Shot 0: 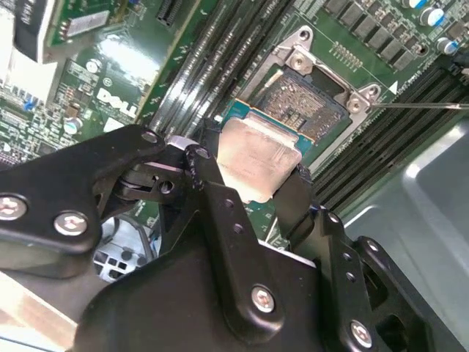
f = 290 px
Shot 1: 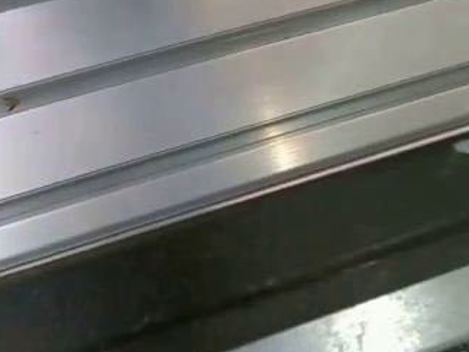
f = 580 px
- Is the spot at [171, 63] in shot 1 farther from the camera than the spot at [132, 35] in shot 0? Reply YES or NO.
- YES.
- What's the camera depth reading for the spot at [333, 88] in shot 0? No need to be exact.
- 18 cm.
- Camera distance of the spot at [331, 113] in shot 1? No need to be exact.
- 24 cm.
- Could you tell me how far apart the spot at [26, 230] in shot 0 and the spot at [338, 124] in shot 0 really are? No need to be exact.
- 18 cm.
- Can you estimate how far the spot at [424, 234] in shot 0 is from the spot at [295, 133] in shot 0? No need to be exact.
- 11 cm.
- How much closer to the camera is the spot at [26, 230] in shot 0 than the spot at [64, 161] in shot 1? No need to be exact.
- 16 cm.
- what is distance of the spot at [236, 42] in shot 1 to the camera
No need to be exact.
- 24 cm.
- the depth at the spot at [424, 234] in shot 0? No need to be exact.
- 18 cm.
